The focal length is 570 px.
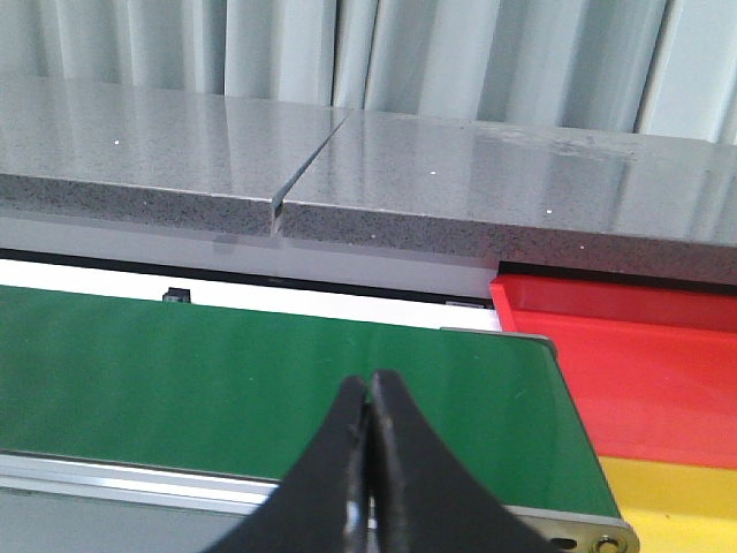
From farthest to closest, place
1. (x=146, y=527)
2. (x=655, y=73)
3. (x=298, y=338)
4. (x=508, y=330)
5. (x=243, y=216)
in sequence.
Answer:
(x=655, y=73) > (x=243, y=216) > (x=508, y=330) > (x=298, y=338) > (x=146, y=527)

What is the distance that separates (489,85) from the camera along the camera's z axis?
3.996 feet

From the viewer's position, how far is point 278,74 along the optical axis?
121.8 centimetres

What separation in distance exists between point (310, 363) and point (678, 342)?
0.377 metres

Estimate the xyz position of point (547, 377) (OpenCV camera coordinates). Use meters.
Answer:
(0.111, 0.070, 0.347)

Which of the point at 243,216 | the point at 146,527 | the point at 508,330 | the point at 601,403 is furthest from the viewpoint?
the point at 243,216

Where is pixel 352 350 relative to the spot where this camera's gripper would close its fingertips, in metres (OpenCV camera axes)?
(-0.011, 0.023, 0.241)

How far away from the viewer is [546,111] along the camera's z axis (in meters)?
1.211

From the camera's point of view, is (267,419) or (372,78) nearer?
(267,419)

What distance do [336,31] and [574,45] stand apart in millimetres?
484

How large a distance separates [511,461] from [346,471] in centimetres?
22.5

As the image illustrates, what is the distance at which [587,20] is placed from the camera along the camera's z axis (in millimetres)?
1145

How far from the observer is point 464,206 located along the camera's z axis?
562mm

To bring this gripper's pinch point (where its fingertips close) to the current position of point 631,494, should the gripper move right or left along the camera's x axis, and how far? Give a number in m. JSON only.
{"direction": "right", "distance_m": 0.156}

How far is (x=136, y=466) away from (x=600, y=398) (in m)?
0.340

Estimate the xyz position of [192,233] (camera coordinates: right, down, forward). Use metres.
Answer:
(-0.172, -0.030, 0.569)

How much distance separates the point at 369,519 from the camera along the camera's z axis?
84 millimetres

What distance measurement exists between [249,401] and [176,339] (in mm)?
79

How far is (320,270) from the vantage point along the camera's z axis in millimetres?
578

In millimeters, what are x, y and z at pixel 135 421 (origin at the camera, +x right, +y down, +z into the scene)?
(-114, 79, 285)

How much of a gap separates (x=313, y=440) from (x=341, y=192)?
50.0 cm

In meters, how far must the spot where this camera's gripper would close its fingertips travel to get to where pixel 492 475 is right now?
0.176

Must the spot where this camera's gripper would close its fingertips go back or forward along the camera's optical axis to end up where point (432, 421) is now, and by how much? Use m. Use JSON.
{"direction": "forward", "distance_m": 0.185}

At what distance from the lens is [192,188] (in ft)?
1.803

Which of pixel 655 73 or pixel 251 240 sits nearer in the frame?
pixel 251 240

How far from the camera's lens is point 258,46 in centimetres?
121.7
